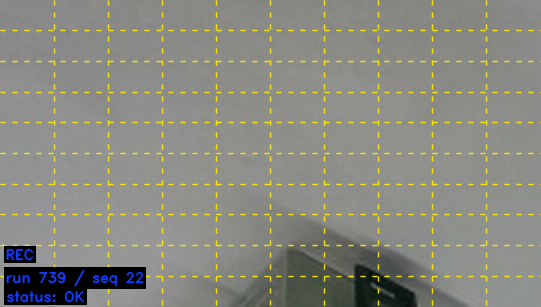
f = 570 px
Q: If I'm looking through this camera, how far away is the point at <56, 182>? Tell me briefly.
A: Looks like 202 millimeters.
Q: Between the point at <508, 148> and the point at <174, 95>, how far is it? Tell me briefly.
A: Around 112 millimeters, point to point.
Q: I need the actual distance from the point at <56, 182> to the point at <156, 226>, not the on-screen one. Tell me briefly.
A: Just about 37 millimeters.
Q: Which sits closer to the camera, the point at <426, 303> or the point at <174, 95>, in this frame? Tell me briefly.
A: The closer one is the point at <174, 95>.
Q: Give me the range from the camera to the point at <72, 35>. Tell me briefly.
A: I'd estimate 172 millimeters.
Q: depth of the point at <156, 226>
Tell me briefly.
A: Depth: 212 millimeters.
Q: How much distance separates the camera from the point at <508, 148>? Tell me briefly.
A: It's roughly 188 millimeters from the lens.
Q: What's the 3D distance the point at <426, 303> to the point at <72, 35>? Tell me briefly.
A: About 164 millimeters.
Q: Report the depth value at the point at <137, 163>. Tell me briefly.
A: Estimated at 197 millimeters.
